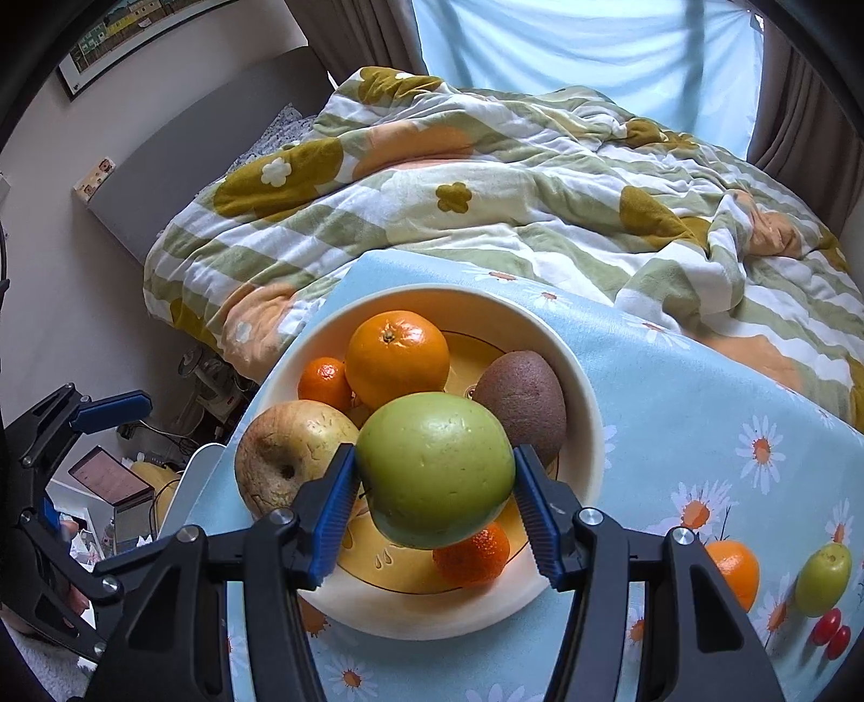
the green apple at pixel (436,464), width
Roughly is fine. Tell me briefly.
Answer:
49 millimetres or so.
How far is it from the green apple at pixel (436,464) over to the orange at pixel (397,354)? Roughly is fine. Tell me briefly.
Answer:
Best guess: 84 millimetres.
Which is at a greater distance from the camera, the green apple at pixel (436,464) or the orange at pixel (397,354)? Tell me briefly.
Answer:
Probably the orange.
